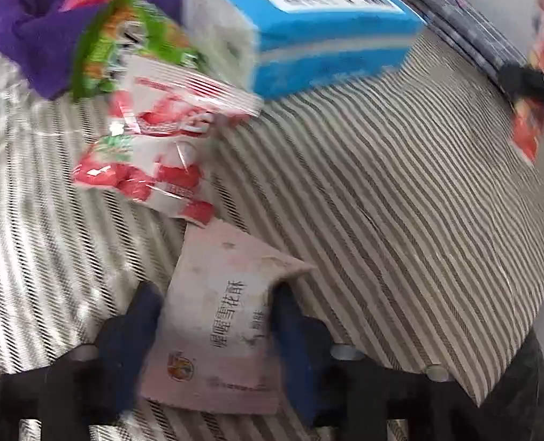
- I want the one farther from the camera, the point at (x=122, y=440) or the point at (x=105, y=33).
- The point at (x=105, y=33).
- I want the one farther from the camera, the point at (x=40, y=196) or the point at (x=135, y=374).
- The point at (x=40, y=196).
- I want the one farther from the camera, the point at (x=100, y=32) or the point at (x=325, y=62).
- The point at (x=325, y=62).
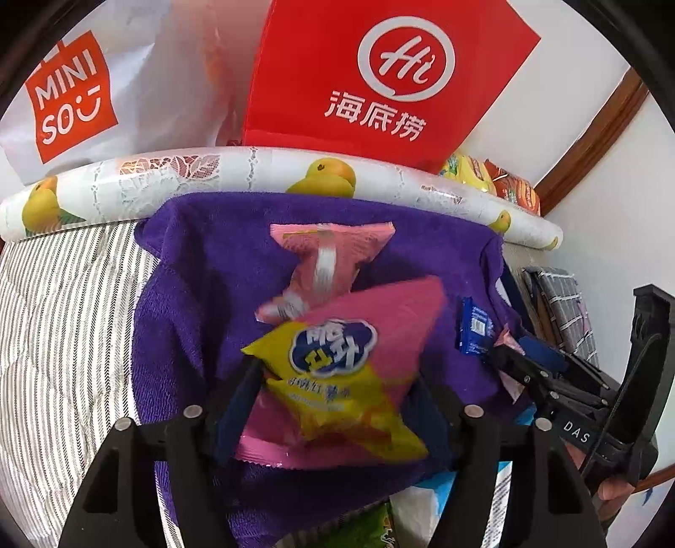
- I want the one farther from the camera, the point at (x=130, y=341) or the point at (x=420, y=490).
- The point at (x=130, y=341).
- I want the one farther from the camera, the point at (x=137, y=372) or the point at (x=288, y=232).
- The point at (x=288, y=232).
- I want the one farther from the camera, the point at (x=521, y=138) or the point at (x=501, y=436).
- The point at (x=521, y=138).
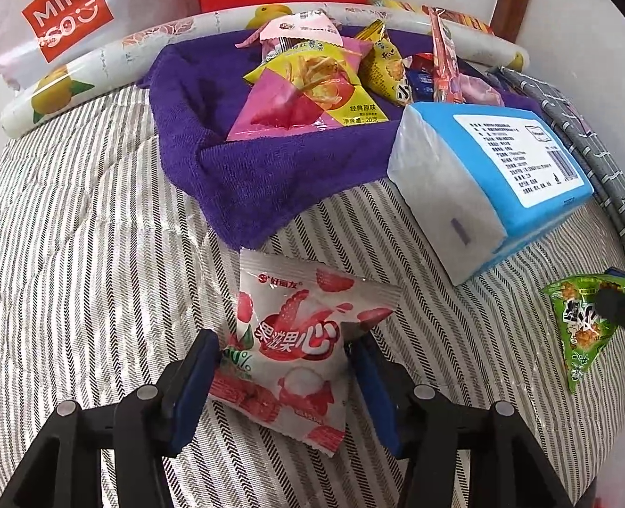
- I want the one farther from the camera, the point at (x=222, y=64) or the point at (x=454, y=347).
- The point at (x=222, y=64).
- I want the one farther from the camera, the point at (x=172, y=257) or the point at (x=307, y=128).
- The point at (x=307, y=128).
